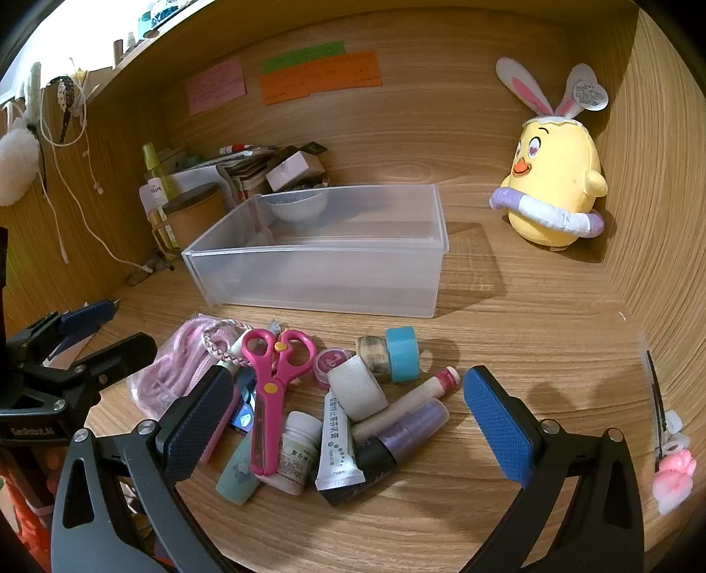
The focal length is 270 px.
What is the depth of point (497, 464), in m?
0.125
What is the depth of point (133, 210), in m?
0.401
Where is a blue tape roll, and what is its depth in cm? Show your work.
Location: (403, 349)
Edge pixels: (399, 327), (407, 380)
Span in pixels = √((407 − 399)² + (380 − 327)²) = 54 px
True span ≈ 3.7 cm
Depth = focal length × true span / span in pixels = 270 × 3.7 / 54 = 18.5 cm
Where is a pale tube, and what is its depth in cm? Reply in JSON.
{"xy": [339, 470], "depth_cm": 11.3}
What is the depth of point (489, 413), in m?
0.081
